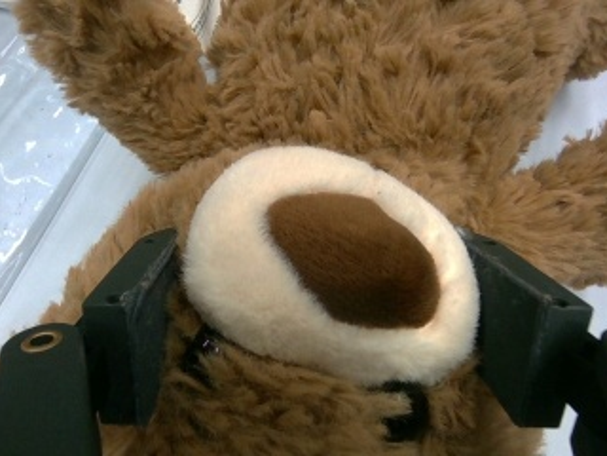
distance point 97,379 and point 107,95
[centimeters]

11.0 cm

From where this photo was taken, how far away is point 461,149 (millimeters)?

135 mm

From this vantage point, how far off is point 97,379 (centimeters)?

6.4 cm

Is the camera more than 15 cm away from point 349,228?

no

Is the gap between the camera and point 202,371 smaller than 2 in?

no

